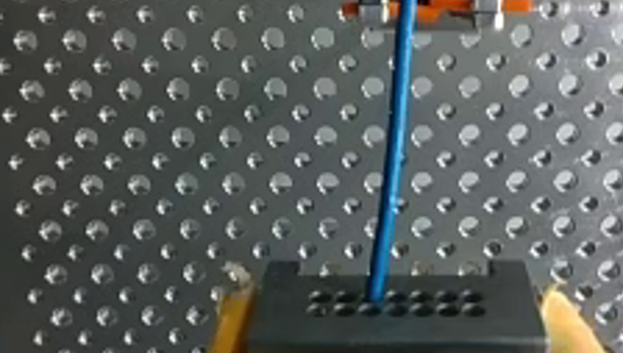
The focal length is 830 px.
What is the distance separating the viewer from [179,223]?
14.33 inches

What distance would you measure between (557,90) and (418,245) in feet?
0.286

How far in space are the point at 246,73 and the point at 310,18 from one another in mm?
35

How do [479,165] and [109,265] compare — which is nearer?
[479,165]

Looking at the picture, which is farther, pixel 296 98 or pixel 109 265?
pixel 109 265

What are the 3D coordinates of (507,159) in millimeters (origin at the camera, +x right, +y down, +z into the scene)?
(82, -7, 343)

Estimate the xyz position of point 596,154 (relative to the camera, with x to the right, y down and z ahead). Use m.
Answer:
(0.118, -0.009, 0.339)

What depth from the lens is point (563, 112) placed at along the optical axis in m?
0.337

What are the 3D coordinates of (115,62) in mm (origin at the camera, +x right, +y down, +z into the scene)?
(-79, -46, 350)

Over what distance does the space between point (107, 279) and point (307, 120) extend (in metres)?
0.114

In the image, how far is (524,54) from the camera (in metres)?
0.332

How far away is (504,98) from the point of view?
337 mm

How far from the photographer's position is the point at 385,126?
34.5 centimetres

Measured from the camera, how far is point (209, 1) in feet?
1.116

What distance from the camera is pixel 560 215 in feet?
1.138

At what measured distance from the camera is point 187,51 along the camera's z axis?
0.346 metres

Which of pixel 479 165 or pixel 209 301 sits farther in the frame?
pixel 209 301

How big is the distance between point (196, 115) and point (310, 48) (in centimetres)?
5.5

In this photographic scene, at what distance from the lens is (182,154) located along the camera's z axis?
14.04 inches

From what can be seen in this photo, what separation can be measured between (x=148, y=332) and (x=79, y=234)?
5.3cm

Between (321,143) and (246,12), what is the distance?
0.060 meters
